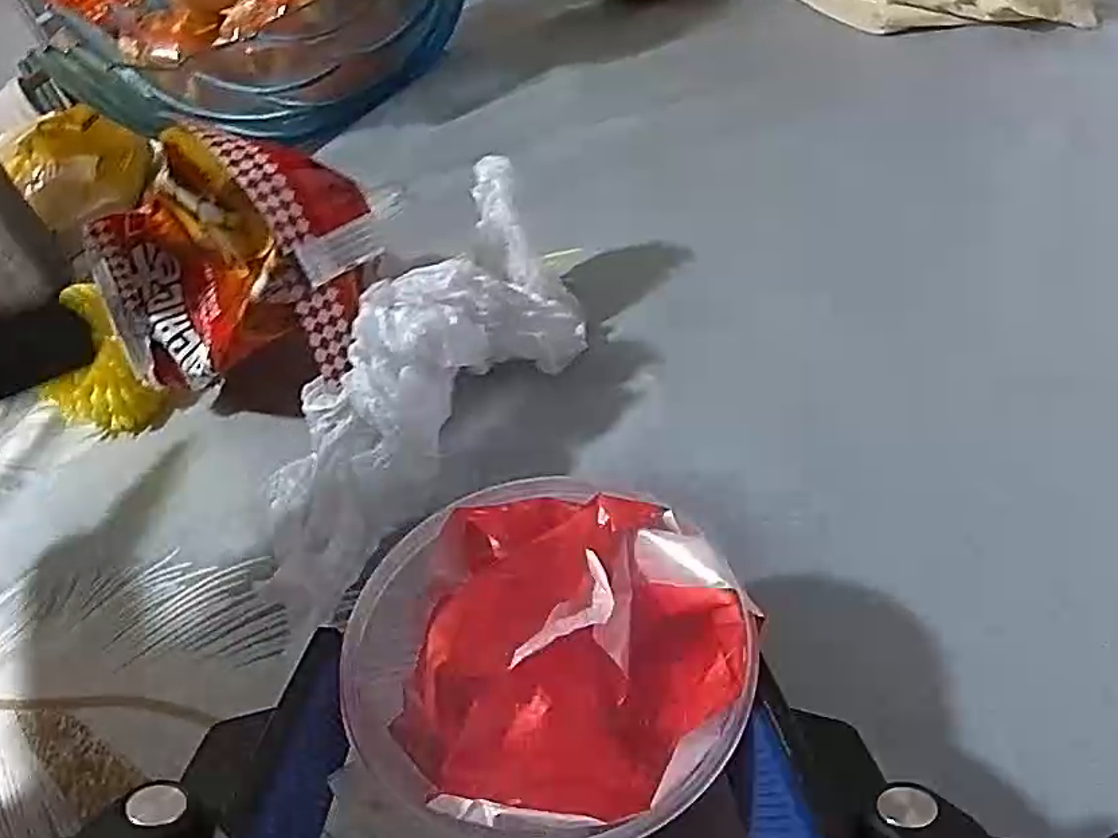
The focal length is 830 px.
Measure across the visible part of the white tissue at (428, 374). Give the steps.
Actual size ≈ 9.7 cm
Endpoints: (274, 553), (534, 252)
Apparent size = sqrt((534 - 274)^2 + (553 - 252)^2) = 398 px
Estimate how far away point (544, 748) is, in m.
0.10
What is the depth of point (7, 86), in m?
1.59
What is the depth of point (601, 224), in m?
0.25
